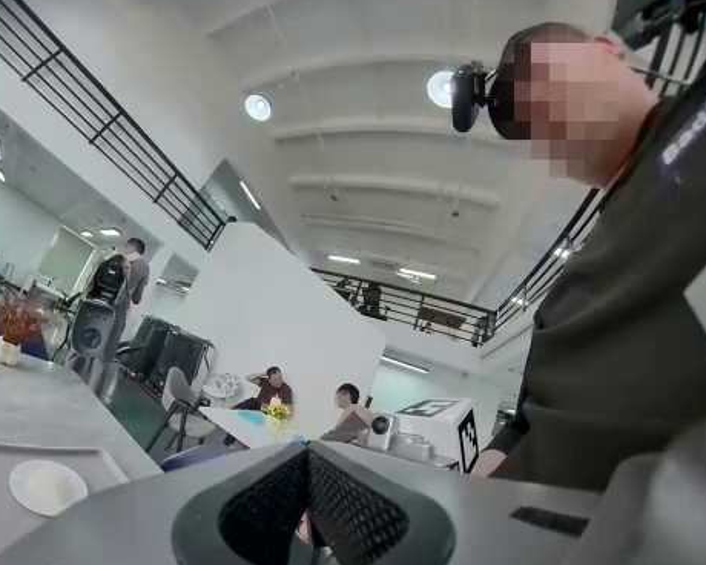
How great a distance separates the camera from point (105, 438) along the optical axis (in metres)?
0.315

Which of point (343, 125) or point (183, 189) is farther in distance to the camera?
point (343, 125)

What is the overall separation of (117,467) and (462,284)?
759.7 cm

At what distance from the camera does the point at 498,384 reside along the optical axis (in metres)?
4.402

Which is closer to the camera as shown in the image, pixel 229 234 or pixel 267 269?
pixel 267 269

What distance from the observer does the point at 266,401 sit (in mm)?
2478

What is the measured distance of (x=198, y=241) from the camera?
417.7cm

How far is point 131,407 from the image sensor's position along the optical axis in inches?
60.34

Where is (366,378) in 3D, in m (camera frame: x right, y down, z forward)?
(0.190, 1.167, 2.718)

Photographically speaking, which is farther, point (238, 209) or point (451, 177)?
point (238, 209)

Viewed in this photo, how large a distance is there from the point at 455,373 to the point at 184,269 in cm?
621.1

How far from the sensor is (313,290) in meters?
3.396

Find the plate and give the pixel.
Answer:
(48, 484)

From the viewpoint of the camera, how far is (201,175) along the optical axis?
394.0 centimetres

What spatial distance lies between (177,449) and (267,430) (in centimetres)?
71.4

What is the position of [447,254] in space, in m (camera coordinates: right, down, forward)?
(2.551, -0.802, 6.366)

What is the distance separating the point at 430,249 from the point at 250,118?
547.5 centimetres

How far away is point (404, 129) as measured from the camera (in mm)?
4260
